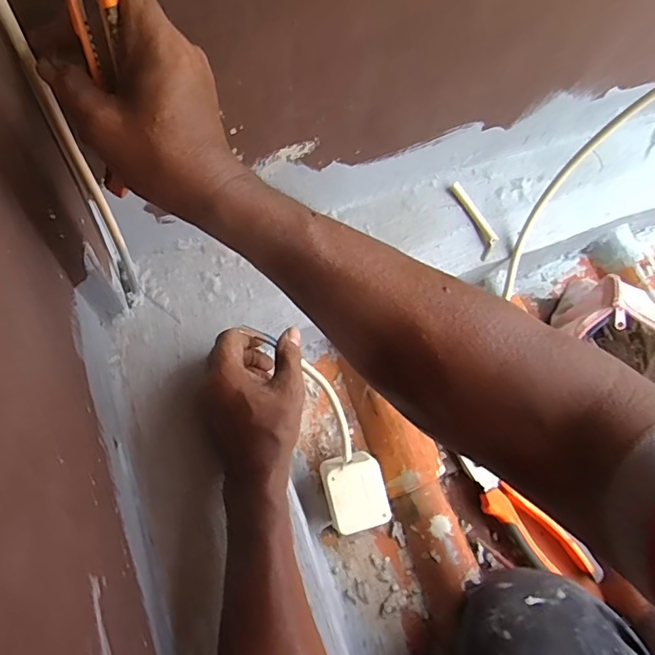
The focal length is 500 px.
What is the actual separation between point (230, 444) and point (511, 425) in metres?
0.23

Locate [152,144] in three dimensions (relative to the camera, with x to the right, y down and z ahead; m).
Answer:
(-0.097, -0.102, 0.267)

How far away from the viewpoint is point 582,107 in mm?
627

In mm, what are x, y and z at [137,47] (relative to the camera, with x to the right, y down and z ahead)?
(-103, -152, 257)

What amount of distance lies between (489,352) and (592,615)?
0.985 feet

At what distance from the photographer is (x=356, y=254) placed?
0.30 metres

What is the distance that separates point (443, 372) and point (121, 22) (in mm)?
262

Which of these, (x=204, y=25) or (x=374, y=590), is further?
(x=374, y=590)

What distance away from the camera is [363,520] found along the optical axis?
521mm

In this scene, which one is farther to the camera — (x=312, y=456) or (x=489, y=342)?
(x=312, y=456)

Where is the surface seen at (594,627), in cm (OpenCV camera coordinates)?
(21.0, 23.7, 44.1)

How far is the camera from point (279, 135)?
463mm

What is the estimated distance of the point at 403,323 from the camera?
290 millimetres

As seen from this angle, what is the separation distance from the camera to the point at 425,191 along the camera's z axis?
0.61m

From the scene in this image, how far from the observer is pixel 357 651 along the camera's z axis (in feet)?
1.75

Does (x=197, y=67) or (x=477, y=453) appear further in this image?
(x=477, y=453)

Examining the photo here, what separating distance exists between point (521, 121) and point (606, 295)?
0.22 metres

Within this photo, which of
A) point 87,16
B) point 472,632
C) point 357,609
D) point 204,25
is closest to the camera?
point 87,16

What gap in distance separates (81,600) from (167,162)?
24.2 centimetres

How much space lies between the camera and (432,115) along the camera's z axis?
0.54 metres

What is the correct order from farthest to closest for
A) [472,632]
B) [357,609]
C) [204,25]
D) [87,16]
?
1. [357,609]
2. [472,632]
3. [204,25]
4. [87,16]

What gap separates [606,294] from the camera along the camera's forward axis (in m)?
0.61

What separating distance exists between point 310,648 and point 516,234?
480mm
